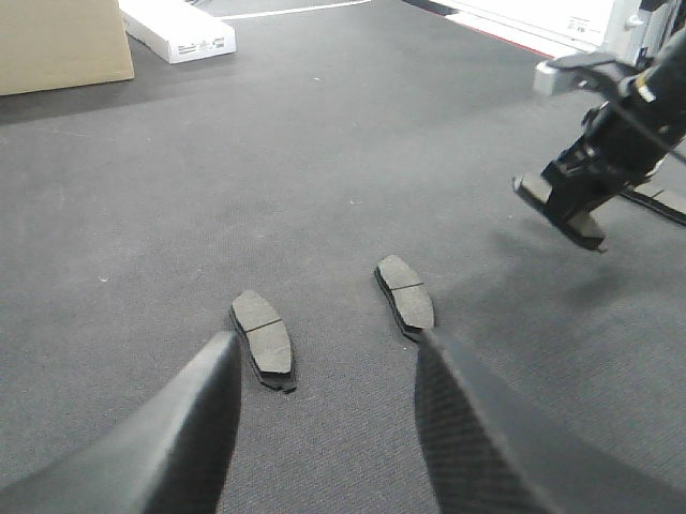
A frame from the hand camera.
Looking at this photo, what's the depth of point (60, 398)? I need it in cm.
40.3 cm.

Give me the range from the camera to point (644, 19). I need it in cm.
97.5 cm.

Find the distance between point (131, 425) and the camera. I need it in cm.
8.6 cm.

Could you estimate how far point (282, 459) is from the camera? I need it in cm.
36.3 cm.

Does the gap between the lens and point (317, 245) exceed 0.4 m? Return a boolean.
True

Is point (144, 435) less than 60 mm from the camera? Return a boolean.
False

